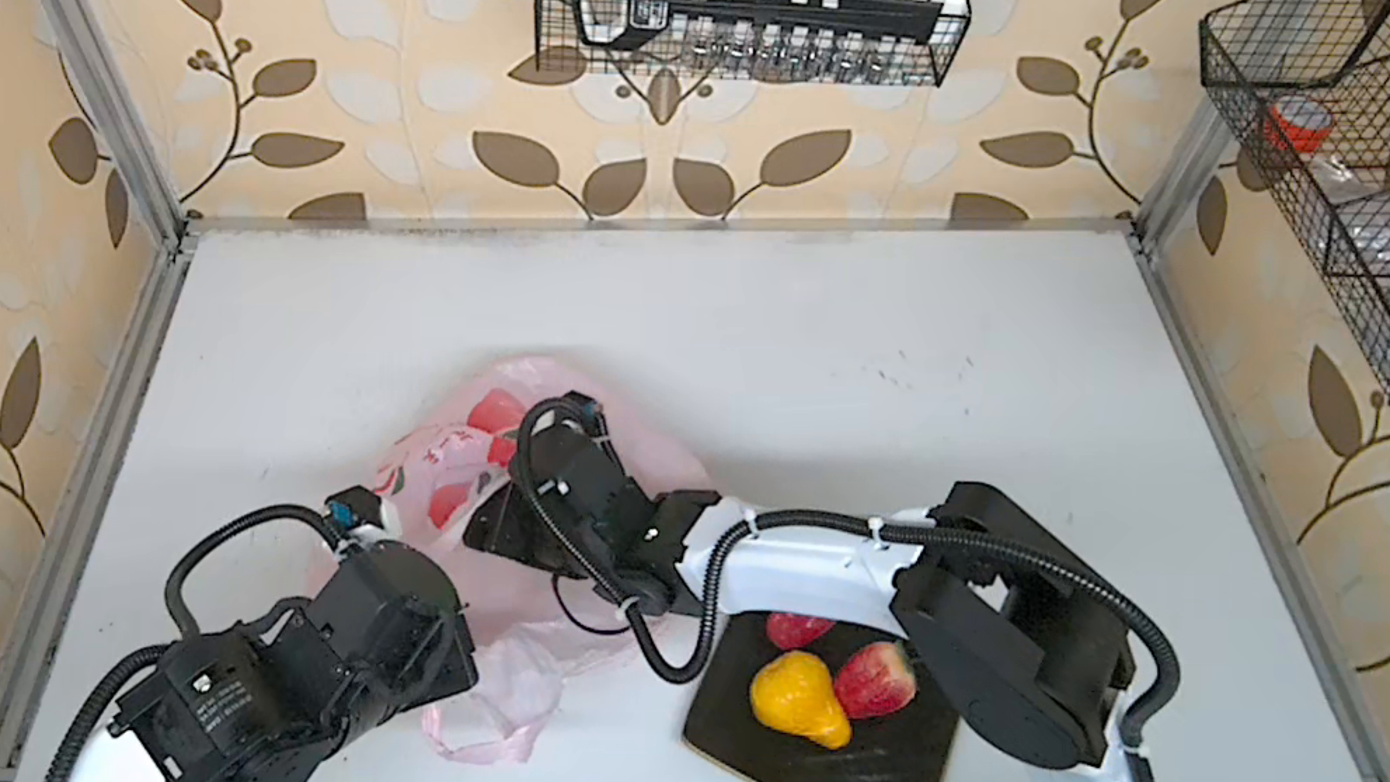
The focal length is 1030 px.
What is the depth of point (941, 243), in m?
1.237
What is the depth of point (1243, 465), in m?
1.077
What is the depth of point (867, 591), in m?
0.556
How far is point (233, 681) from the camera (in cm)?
51.2
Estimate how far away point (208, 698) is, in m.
0.505
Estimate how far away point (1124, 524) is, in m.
0.977
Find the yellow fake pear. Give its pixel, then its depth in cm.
(791, 692), 81.4 cm
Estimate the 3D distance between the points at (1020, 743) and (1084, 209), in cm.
88.9
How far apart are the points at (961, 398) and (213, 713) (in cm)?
83.0
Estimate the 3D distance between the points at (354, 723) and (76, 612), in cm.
50.8
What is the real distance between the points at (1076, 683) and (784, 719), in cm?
33.4
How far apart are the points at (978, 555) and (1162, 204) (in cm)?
82.8
